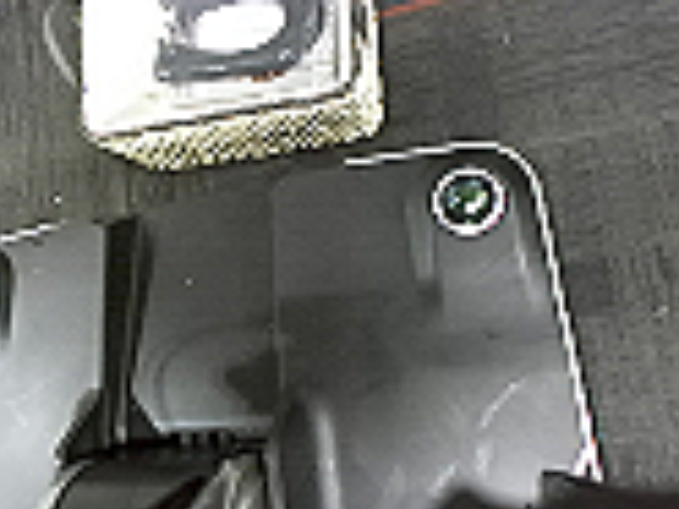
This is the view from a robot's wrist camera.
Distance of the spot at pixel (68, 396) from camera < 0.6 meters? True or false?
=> True
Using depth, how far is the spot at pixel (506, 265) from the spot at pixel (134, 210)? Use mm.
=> 638 millimeters
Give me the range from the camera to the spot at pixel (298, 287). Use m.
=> 0.425 meters
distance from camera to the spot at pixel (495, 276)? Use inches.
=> 15.1 inches
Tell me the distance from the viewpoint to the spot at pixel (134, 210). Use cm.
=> 79.4 centimeters
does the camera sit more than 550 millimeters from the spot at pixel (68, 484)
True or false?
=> False
